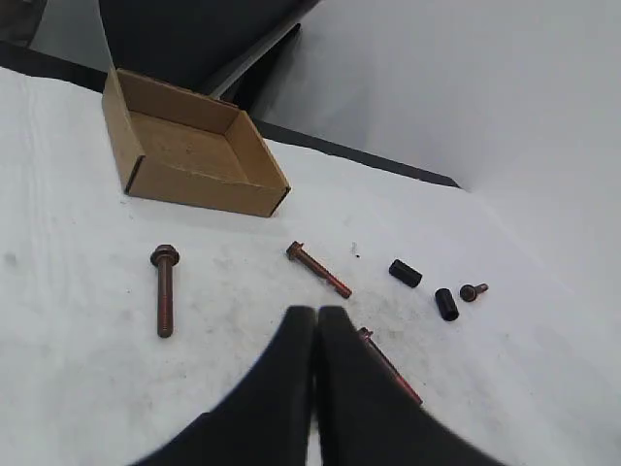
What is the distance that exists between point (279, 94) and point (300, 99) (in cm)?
12.4

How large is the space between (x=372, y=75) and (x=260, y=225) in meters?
0.835

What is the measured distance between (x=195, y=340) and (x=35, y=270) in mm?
107

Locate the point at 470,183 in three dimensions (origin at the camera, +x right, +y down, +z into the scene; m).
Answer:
(0.308, -0.057, 0.933)

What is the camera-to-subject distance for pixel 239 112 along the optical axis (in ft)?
1.839

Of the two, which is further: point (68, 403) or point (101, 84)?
point (101, 84)

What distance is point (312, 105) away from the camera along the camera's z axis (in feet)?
4.571

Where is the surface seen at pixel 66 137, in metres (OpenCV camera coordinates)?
(-0.214, -0.065, 0.422)

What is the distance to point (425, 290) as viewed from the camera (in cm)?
53.8

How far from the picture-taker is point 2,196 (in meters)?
0.332

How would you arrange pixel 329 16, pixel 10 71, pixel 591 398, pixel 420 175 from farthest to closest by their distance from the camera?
pixel 329 16, pixel 420 175, pixel 591 398, pixel 10 71

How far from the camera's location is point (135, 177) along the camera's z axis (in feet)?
1.270

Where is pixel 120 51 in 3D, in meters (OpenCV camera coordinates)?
(-0.274, -0.231, 0.696)

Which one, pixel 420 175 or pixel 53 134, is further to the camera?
pixel 420 175

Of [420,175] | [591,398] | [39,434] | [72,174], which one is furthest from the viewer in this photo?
[420,175]

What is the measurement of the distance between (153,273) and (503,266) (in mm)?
552

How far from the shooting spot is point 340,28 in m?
1.323

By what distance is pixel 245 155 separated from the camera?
1.748ft

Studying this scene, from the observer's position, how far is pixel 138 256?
0.351 metres

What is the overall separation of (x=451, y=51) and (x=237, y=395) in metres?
1.037

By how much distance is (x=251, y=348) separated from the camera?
33.7 centimetres

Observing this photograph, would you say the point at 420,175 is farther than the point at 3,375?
Yes
